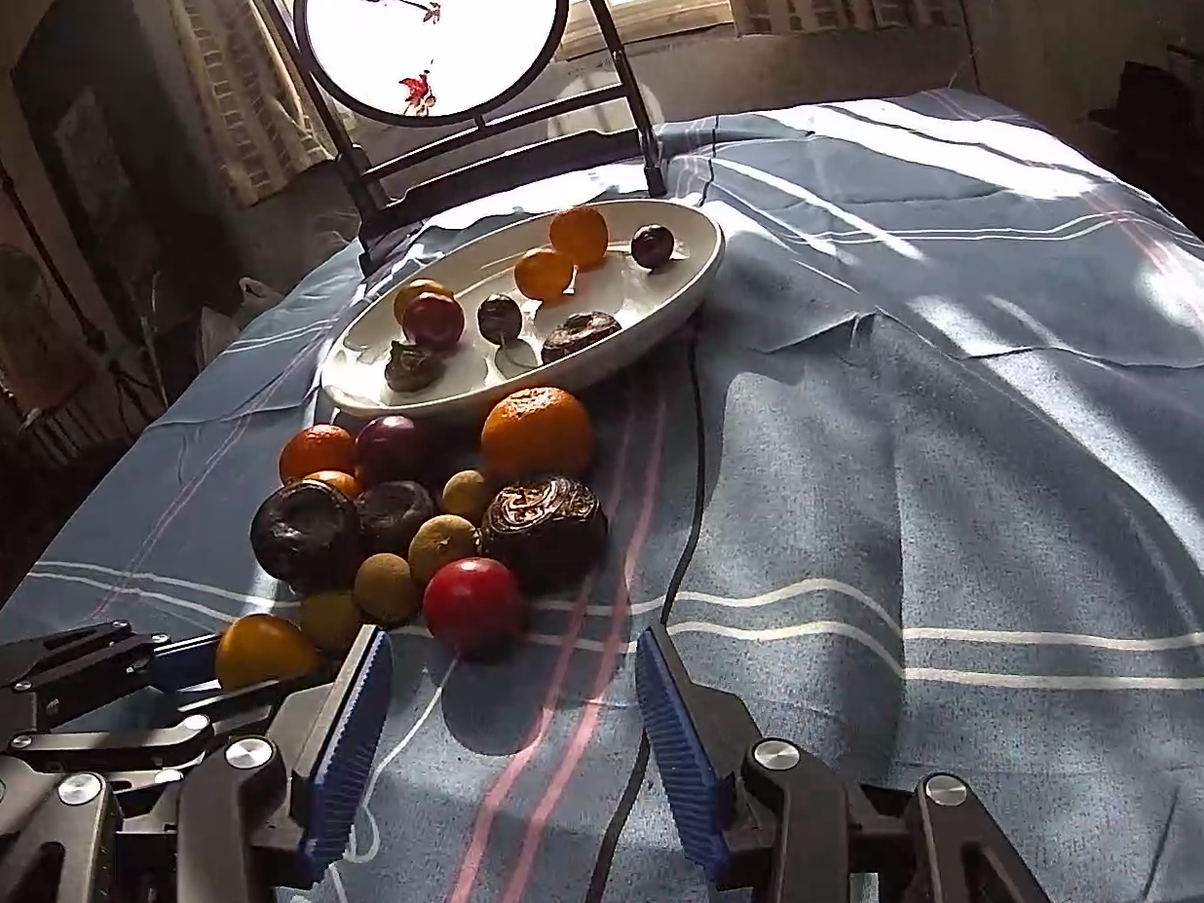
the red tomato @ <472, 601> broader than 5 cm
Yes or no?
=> no
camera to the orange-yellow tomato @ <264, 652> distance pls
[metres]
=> It's about 0.184 m away.
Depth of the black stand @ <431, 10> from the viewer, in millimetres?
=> Looks like 486 mm.
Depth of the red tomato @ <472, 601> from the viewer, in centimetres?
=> 18.1 cm or so.
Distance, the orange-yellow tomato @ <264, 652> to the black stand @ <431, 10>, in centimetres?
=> roughly 64.1 cm
